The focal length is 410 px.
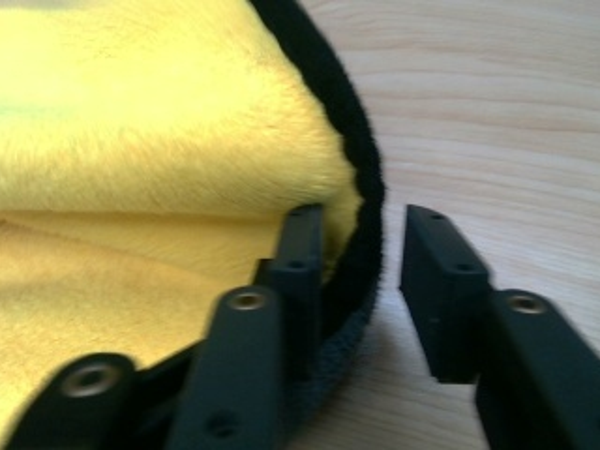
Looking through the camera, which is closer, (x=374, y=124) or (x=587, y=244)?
(x=587, y=244)

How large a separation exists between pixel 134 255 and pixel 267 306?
71mm

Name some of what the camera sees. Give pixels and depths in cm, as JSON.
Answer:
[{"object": "black hem", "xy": [359, 169], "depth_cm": 10.7}]

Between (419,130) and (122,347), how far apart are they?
124 millimetres

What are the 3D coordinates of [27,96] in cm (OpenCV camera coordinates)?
(-9.4, -4.5, 14.7)

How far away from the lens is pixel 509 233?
13.2 centimetres

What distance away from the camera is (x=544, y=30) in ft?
0.607

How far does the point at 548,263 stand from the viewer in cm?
12.6

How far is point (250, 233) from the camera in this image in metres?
0.118

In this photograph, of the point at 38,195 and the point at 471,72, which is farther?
the point at 471,72

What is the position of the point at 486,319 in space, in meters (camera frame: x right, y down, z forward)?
(0.032, 0.016, 0.067)

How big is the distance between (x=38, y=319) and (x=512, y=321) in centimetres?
11.3

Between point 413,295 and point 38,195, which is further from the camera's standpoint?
point 38,195

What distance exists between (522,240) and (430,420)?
65 millimetres

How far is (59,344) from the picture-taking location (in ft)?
0.348

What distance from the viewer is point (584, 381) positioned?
50 millimetres

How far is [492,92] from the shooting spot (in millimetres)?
165

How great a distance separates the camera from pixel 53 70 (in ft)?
0.526
